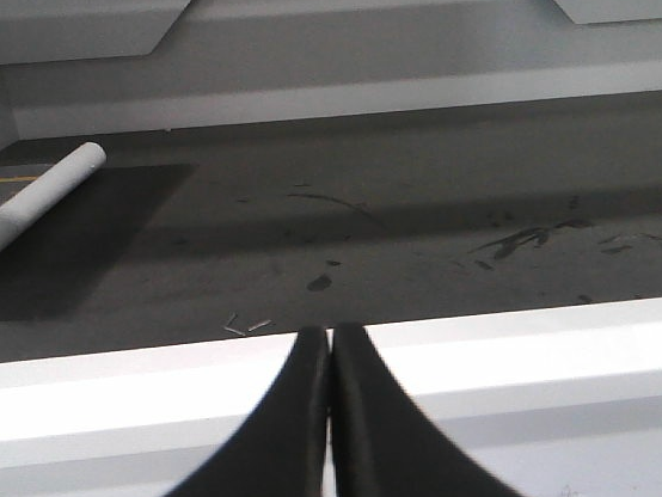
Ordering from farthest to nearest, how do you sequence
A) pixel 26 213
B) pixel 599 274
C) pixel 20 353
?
pixel 26 213 → pixel 599 274 → pixel 20 353

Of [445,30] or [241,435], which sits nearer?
[241,435]

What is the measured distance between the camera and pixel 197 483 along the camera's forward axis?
0.07 m

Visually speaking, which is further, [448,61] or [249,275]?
[448,61]

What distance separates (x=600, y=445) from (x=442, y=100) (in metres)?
0.78

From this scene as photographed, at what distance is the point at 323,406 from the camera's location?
0.09 metres

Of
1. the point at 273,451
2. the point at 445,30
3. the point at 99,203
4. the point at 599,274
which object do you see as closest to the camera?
the point at 273,451

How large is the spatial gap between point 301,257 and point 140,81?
624mm

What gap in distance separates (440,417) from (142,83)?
2.749 ft

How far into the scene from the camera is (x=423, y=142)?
0.84 meters

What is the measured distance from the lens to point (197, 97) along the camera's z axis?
100.1 cm

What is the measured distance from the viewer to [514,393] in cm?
33.2

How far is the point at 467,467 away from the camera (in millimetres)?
71

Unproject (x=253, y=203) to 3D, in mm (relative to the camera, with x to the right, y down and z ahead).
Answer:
(-86, -50, 649)

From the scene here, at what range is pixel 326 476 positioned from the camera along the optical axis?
0.10m

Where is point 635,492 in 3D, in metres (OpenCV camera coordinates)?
(0.193, 0.155, 0.384)

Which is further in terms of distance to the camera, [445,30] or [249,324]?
[445,30]

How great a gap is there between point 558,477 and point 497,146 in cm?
51.6

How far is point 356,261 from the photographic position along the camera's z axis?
0.50 metres

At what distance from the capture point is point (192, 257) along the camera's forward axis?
52.7 centimetres

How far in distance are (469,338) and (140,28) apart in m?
0.80

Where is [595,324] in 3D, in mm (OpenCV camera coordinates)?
(160, 46, 362)

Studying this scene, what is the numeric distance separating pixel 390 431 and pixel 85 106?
3.421 feet
